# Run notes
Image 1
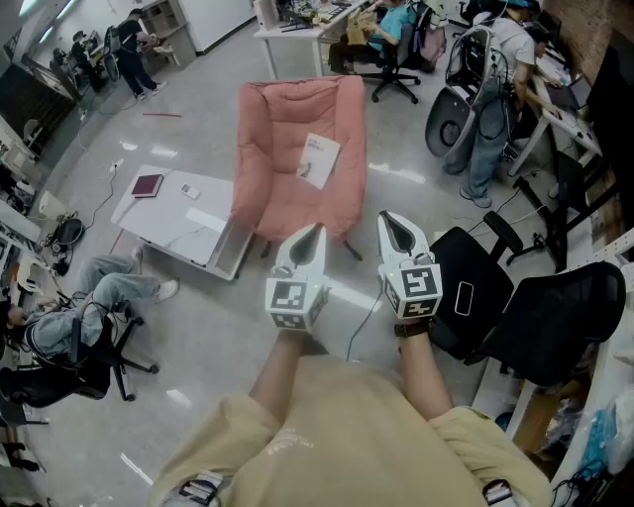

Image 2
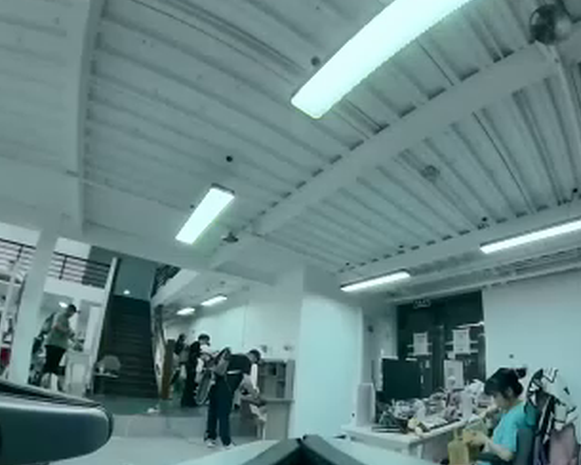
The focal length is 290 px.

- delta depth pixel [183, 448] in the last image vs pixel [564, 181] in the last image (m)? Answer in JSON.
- {"estimate_m": 0.70}
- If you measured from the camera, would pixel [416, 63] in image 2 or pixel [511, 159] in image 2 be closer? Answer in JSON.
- {"estimate": "pixel [416, 63] in image 2"}
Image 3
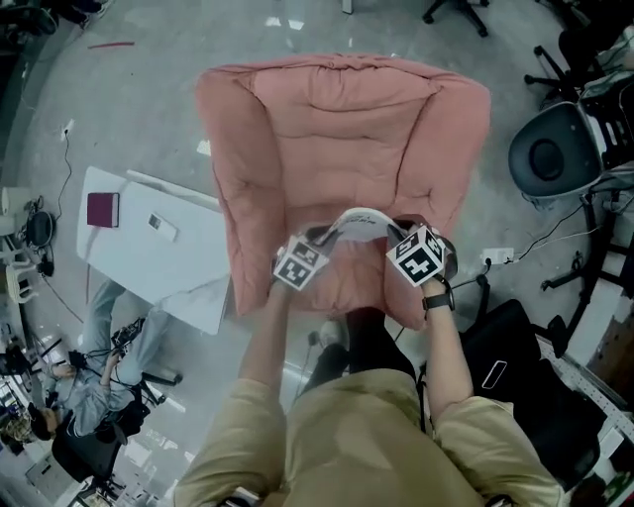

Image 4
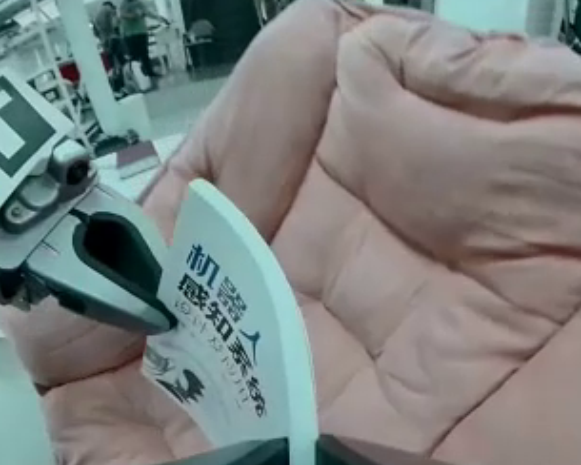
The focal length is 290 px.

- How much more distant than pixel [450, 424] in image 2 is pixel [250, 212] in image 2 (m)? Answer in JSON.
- {"estimate_m": 1.68}
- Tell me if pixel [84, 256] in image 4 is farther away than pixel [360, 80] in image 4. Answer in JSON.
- {"estimate": false}
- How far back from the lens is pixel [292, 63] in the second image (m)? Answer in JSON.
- {"estimate_m": 1.75}
